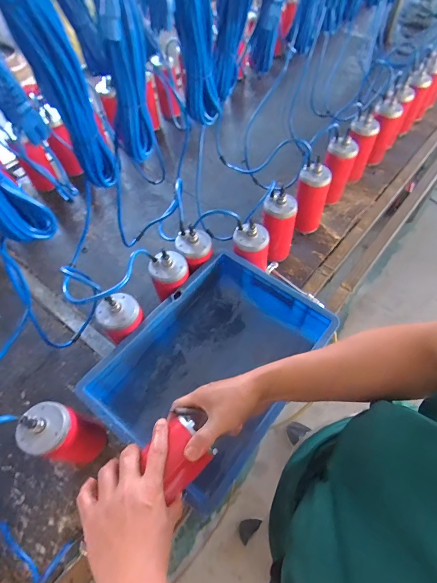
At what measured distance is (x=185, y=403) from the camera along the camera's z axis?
1.508 feet

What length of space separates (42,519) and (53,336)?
0.354 m

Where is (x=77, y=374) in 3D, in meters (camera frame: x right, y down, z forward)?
(-0.303, 0.182, 0.708)

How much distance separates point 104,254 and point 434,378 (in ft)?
2.644

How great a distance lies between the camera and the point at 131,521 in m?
0.346

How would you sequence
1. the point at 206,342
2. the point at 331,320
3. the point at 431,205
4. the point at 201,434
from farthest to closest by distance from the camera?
1. the point at 431,205
2. the point at 206,342
3. the point at 331,320
4. the point at 201,434

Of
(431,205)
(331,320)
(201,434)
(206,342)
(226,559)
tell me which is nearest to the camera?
(201,434)

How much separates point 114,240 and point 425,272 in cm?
161.7

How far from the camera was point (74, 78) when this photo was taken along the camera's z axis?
1.385 feet

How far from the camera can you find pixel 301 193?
2.612ft

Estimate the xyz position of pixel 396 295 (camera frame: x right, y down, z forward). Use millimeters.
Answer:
(975, 27, 1693)

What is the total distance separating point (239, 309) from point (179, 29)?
1.590 feet

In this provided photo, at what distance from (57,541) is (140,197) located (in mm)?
834

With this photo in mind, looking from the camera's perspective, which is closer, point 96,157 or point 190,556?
point 96,157

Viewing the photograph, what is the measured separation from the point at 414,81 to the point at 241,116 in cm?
60.5

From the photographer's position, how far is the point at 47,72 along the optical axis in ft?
1.331

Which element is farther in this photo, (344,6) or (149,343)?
(344,6)

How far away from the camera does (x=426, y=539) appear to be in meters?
0.193

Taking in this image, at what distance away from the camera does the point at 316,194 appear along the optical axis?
0.786 metres

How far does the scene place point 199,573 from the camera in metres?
1.058

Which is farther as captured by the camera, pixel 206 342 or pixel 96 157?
pixel 206 342

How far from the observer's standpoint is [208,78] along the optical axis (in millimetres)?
589

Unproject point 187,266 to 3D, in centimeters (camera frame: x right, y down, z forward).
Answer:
(-6.0, -4.8, 65.7)
